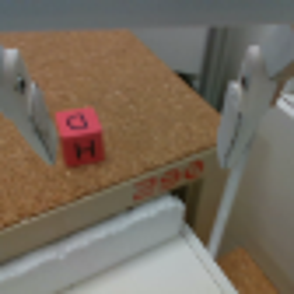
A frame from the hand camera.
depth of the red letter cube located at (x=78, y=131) 31.4cm
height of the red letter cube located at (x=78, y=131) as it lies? 3.5cm
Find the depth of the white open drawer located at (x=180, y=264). 39.0cm
